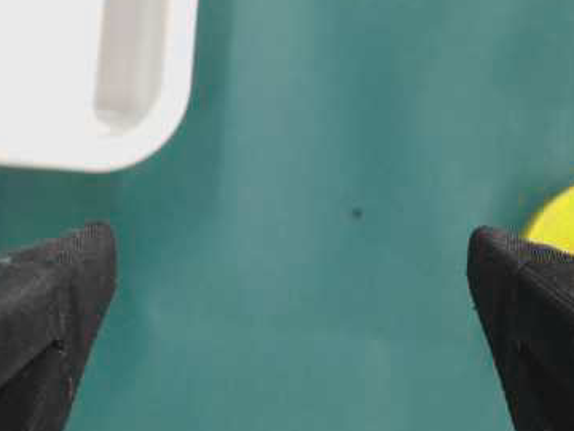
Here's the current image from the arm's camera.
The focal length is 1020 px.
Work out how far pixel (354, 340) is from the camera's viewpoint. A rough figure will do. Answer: 0.38 m
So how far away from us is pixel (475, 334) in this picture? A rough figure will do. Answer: 0.38 m
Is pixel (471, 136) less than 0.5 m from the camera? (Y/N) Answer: Y
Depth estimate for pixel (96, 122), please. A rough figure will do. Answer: 0.39 m
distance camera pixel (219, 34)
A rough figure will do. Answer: 0.39 m
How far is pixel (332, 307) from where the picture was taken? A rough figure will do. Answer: 0.38 m
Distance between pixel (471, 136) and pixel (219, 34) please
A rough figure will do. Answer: 0.10 m
